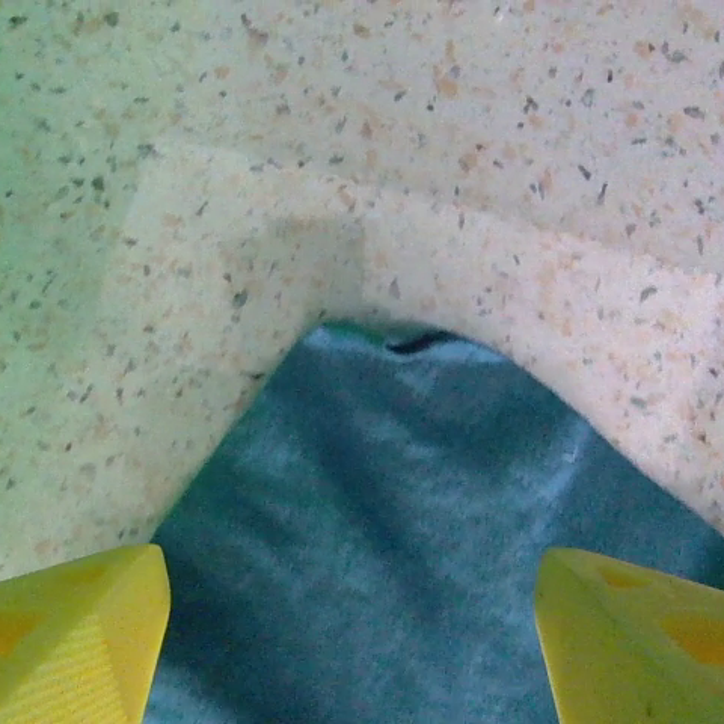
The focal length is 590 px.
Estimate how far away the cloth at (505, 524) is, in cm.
14.0
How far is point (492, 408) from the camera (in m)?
0.132
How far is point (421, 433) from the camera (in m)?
0.132
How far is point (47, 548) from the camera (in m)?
0.131
